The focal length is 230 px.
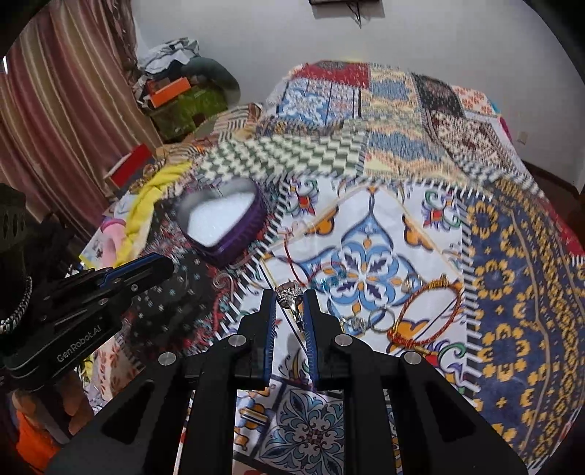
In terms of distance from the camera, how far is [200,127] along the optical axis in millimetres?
1014

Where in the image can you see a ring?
(291,294)

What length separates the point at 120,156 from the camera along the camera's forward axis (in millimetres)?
1320

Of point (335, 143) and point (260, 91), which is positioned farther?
point (260, 91)

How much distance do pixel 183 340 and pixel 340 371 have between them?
15.5 centimetres

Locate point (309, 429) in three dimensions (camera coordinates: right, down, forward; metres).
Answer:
(0.016, 0.126, 0.112)

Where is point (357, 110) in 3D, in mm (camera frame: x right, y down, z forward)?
(183, -333, 484)

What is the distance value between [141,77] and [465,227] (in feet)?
7.158

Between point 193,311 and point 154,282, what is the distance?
58 mm

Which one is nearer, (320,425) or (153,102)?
(320,425)

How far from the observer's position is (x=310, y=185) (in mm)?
234

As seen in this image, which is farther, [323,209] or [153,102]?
[153,102]

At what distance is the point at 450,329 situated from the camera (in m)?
0.126

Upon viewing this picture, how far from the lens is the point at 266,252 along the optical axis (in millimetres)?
219

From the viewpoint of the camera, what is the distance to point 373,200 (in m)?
0.203

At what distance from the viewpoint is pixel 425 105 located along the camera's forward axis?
1.424ft

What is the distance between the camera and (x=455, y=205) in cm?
18.0

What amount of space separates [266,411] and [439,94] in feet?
2.550
